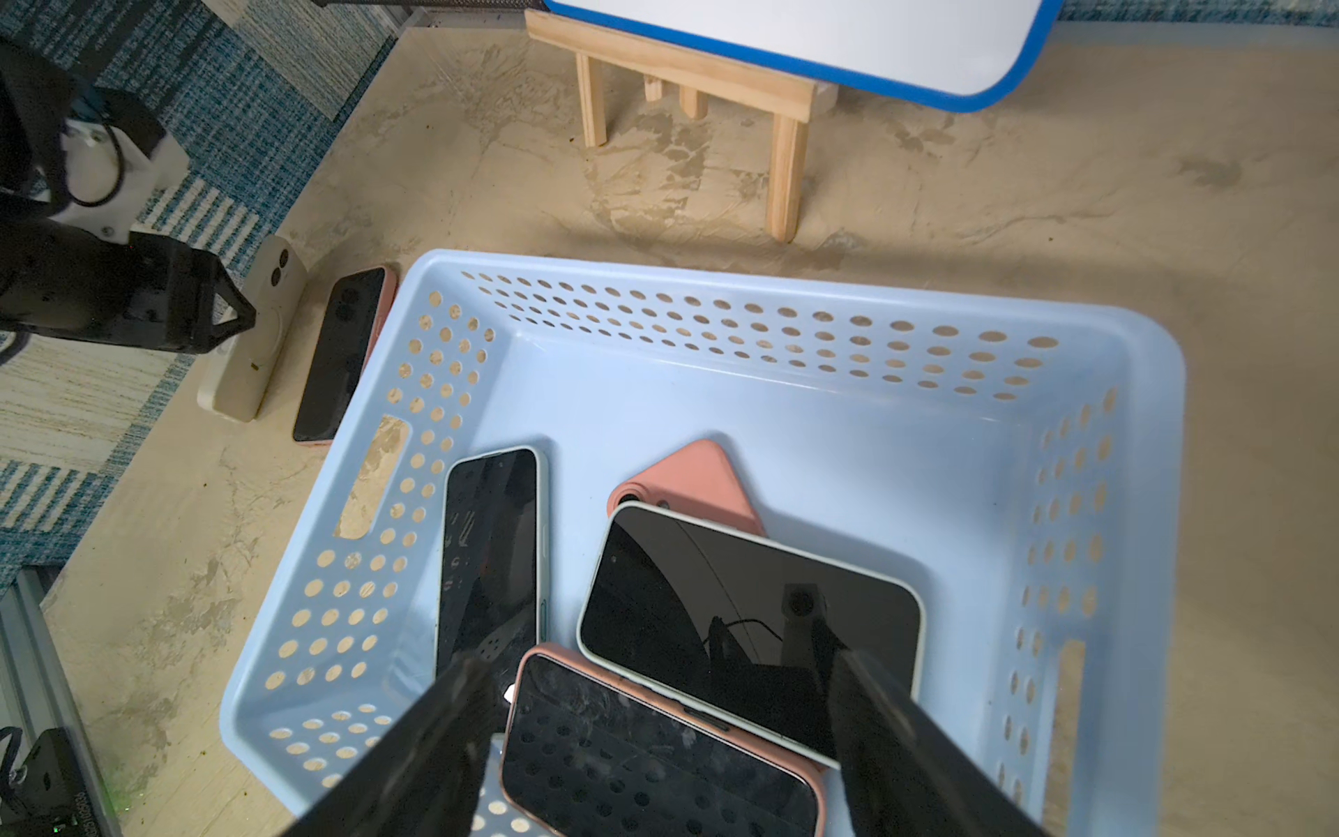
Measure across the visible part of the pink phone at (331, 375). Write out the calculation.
True size: about 15.2 cm
Endpoints: (305, 443), (373, 269)
Size in pixels = sqrt((373 - 305)^2 + (443 - 269)^2) = 187 px
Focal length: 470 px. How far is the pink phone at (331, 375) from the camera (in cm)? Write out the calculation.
Depth = focal length * true size / size in pixels = 470 * 15.2 / 187 = 38.2 cm
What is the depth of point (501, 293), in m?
0.294
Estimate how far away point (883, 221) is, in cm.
27.5
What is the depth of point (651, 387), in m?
0.296
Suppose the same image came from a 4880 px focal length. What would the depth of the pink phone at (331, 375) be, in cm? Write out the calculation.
Depth = focal length * true size / size in pixels = 4880 * 15.2 / 187 = 396.7 cm
